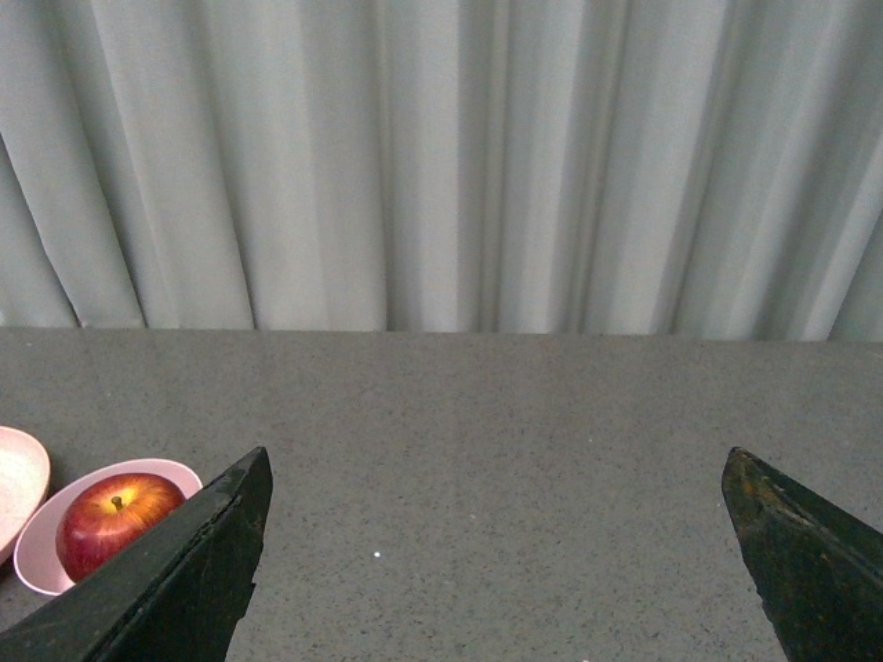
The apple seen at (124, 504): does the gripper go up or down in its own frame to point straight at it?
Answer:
Down.
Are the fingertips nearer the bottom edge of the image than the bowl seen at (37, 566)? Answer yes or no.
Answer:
No.
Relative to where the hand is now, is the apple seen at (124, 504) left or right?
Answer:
Left.
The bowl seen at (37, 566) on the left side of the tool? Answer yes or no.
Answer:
Yes.
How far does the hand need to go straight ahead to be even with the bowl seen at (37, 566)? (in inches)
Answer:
6.8 inches.
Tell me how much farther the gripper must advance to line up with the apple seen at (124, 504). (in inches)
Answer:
6.9 inches.
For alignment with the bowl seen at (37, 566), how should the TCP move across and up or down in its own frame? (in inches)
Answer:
11.4 inches to the left, 10.2 inches down.
